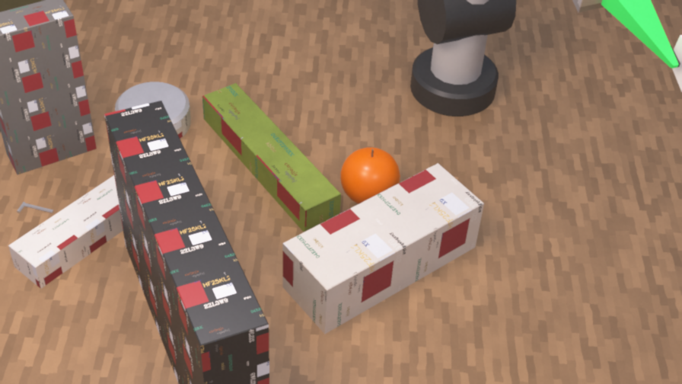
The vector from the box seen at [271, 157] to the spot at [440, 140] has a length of 0.214 meters.
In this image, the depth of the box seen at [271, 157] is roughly 1.118 meters.
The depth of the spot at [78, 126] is 1.134 meters.
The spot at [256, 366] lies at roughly 0.807 meters from the camera.
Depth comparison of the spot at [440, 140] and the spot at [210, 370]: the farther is the spot at [440, 140].
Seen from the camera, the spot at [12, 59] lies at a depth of 1.034 meters.
